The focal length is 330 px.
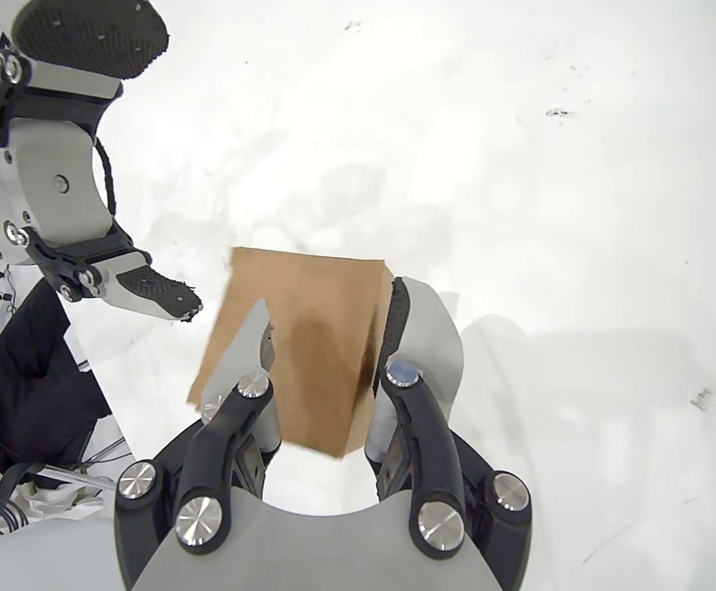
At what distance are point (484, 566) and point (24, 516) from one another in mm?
701

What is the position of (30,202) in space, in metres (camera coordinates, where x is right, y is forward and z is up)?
(-0.145, 0.126, 0.041)

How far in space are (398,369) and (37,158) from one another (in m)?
0.18

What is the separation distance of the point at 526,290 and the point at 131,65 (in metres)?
0.22

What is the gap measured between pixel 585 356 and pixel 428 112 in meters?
0.18

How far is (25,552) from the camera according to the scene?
28.0cm

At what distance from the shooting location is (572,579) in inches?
6.18

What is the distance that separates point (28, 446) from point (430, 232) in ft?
3.68

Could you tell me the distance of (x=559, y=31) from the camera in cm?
18.9

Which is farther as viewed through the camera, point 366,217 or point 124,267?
point 366,217

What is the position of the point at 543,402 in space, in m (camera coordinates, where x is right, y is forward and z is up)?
(0.095, 0.174, -0.057)

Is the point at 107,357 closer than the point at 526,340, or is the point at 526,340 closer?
the point at 526,340

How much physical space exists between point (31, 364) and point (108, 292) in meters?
1.06

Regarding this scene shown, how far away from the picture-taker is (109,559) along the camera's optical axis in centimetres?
33.2

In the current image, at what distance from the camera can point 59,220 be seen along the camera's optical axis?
5.38 inches

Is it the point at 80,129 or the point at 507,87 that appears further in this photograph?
the point at 507,87

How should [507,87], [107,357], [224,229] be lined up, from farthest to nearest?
[107,357] > [224,229] > [507,87]

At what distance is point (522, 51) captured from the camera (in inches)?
7.75

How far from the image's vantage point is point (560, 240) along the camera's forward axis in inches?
7.06

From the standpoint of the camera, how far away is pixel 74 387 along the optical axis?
0.75 m

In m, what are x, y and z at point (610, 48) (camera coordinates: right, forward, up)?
(0.138, 0.176, 0.135)

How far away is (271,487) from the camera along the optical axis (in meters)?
0.24

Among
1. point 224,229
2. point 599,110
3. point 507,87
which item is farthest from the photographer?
point 224,229
